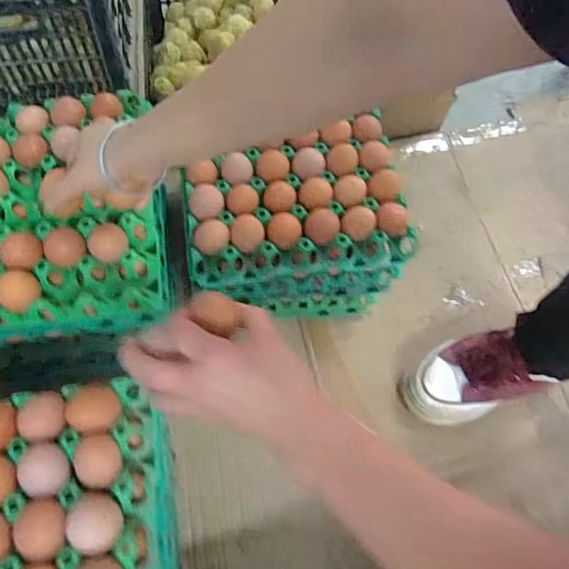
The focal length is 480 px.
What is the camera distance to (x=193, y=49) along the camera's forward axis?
3.141ft

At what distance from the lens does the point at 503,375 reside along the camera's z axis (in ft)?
2.294

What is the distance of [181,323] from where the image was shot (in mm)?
378

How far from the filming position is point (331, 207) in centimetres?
60.7

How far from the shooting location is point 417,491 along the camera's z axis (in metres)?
0.296

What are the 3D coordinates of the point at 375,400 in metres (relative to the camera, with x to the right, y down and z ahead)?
(0.133, 0.171, 0.764)

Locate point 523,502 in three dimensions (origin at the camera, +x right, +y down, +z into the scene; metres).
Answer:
(0.320, 0.291, 0.724)

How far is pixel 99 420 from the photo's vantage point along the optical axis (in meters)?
0.443

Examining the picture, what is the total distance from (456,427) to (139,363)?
56.1cm

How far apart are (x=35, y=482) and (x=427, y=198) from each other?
2.488 ft

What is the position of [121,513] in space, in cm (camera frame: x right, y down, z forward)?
(-14.4, 19.7, 42.6)

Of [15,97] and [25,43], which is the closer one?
[25,43]

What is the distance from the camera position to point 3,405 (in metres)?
0.438

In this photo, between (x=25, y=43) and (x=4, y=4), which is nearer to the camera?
(x=4, y=4)

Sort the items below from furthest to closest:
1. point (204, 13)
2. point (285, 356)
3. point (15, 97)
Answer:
1. point (204, 13)
2. point (15, 97)
3. point (285, 356)

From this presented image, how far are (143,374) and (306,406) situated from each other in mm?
119

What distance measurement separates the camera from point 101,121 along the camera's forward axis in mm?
541

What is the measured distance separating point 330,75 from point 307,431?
0.218 metres

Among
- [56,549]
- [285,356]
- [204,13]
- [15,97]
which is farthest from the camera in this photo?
[204,13]

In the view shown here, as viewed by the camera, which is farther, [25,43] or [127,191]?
[25,43]

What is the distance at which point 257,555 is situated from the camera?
0.686 metres

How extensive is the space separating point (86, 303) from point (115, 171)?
0.182 meters

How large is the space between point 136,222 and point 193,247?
77mm
